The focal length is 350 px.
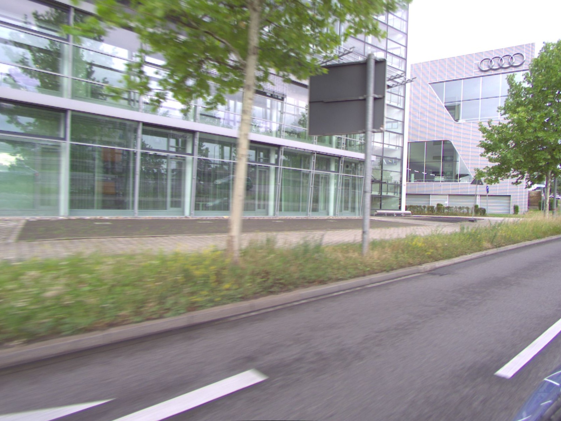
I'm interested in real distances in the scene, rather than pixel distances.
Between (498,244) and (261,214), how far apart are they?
439 inches

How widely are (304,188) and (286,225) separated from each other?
8107 mm

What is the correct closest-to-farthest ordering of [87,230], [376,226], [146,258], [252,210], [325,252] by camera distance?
[146,258], [325,252], [87,230], [376,226], [252,210]

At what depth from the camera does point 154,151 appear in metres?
15.2

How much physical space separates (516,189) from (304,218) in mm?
44939

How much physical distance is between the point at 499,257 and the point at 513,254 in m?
0.92

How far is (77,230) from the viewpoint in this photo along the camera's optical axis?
9524mm

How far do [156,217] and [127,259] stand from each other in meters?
9.92

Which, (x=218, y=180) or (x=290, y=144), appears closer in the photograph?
(x=290, y=144)

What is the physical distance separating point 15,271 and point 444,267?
29.1 feet

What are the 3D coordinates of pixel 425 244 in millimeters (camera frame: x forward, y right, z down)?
(10205, 4224, 955)

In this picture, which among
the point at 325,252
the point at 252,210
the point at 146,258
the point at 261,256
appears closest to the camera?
the point at 146,258

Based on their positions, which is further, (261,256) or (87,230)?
(87,230)

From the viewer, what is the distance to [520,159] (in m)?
22.1

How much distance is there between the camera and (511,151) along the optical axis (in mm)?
20636

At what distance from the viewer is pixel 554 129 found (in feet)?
64.4

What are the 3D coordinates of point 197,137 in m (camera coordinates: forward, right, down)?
(17.30, -4.15, -3.52)

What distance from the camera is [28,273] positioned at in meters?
4.57

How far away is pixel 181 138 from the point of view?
57.1 ft

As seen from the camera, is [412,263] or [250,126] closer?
[250,126]

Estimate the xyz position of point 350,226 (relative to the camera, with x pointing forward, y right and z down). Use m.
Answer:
(15.22, 3.02, 0.68)

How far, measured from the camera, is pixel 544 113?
1936cm

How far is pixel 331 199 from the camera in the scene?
23461 mm
